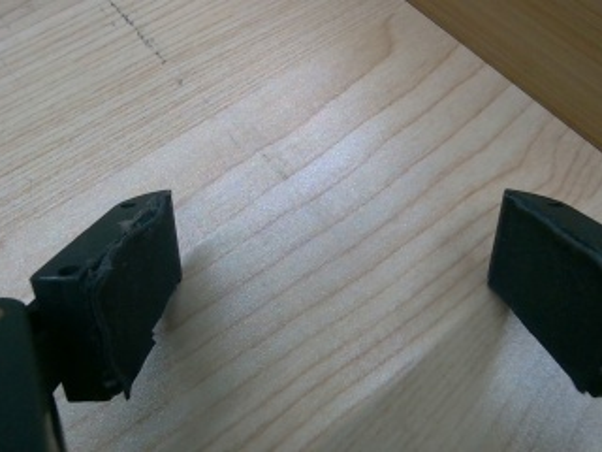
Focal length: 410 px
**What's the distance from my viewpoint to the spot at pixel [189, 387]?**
9.0 centimetres.

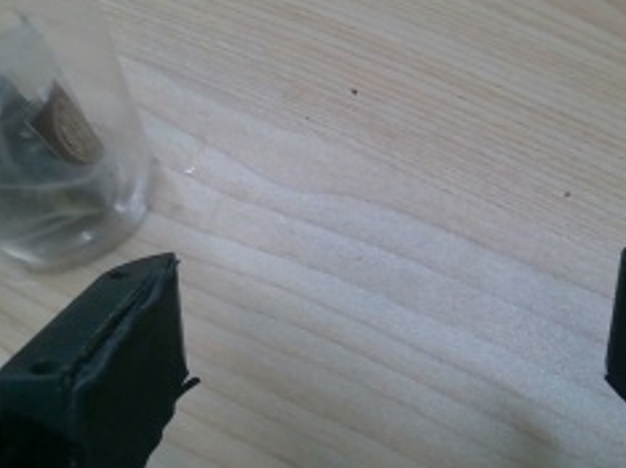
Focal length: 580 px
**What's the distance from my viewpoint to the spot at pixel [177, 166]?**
15.7 centimetres.

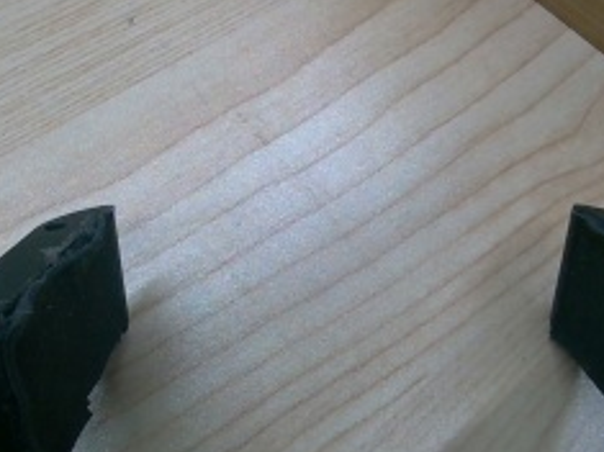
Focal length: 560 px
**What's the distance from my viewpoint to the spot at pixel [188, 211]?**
10.9 centimetres.

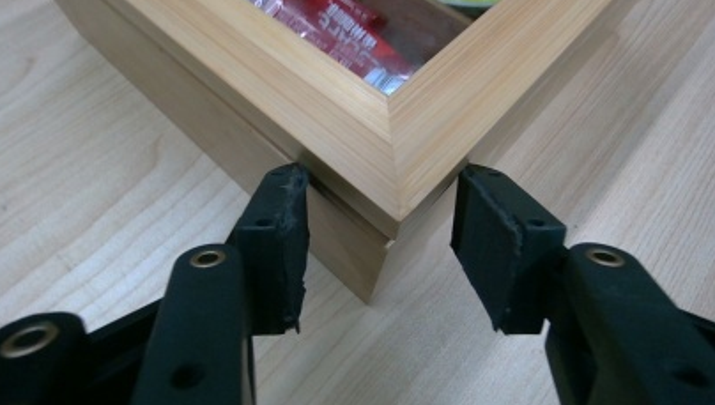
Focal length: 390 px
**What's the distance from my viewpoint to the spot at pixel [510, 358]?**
15.5 centimetres.

